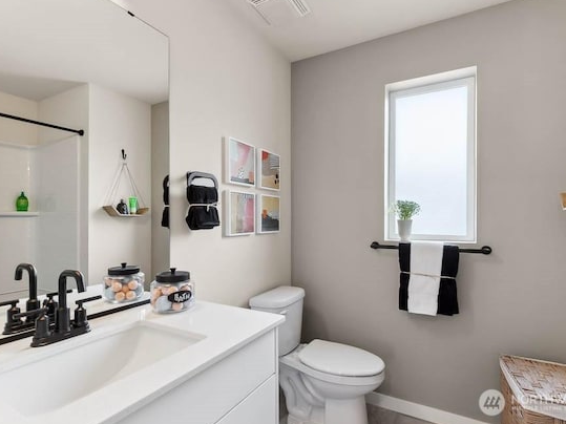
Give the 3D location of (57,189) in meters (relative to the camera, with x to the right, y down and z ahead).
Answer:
(-0.73, -0.07, 1.03)

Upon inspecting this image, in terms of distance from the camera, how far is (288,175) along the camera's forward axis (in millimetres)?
2397

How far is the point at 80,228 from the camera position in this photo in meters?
1.09

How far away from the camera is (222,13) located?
1.74 metres

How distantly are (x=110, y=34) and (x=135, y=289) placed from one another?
978 millimetres

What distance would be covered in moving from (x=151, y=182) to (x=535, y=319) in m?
2.03

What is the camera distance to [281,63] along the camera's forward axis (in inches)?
91.4

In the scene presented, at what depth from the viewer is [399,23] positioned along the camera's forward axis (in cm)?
198

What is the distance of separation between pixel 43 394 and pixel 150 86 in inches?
44.6

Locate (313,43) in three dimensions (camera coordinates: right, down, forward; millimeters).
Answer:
(202, -1126, 2169)

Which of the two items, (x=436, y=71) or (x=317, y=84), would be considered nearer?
(x=436, y=71)

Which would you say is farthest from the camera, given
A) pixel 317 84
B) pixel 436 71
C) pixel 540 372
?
pixel 317 84

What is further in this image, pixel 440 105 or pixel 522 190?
pixel 440 105

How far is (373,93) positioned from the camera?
84.4 inches

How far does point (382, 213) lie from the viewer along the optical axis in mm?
2108

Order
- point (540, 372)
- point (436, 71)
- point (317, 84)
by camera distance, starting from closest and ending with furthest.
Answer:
point (540, 372), point (436, 71), point (317, 84)

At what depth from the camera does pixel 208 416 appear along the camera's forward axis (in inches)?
33.2

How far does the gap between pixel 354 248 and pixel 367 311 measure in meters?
0.42

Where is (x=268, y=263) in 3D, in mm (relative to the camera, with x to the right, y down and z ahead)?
(-99, 343, 2145)

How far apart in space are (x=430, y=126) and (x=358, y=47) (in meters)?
0.71

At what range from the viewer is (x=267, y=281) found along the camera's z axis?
6.98ft

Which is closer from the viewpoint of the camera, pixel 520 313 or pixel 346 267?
pixel 520 313

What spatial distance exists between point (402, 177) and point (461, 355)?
111cm
